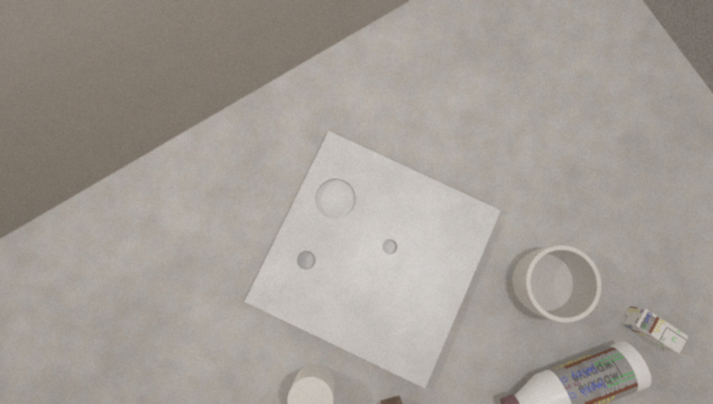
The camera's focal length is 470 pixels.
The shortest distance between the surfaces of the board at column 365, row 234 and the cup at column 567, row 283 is 4.1 cm.
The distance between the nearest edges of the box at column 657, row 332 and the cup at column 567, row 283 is 5.9 cm.
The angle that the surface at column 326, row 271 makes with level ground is 0 deg.
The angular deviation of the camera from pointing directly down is 8 deg.
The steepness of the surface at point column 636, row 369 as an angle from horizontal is 9 deg.
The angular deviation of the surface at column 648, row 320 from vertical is 90 deg.
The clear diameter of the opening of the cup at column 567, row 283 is 6.9 cm.
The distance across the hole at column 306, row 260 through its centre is 2.0 cm.
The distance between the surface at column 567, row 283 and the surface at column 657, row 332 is 10.1 cm.
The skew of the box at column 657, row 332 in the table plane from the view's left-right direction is 34 deg.
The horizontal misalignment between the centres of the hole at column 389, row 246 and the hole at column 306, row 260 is 9.3 cm.
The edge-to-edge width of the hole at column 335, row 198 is 4.6 cm.
